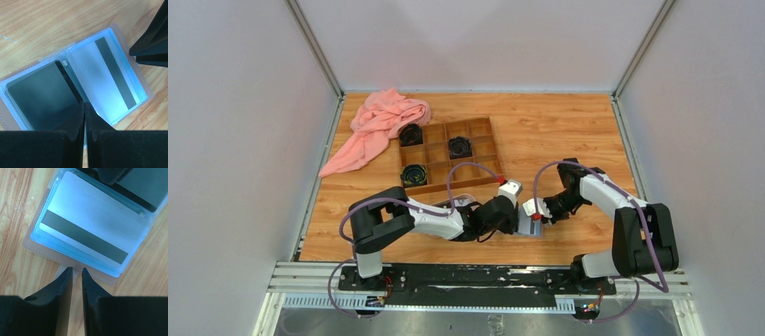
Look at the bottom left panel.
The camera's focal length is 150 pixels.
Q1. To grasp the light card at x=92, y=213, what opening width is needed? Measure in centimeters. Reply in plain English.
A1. Side to side, the width of the light card at x=92, y=213 is about 5.3 centimeters.

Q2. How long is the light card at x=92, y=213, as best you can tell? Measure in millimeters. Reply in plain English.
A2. At its longest, the light card at x=92, y=213 measures roughly 85 millimeters.

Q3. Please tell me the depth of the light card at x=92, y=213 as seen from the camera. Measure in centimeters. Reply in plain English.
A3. The estimated depth of the light card at x=92, y=213 from the camera is 13.0 centimeters.

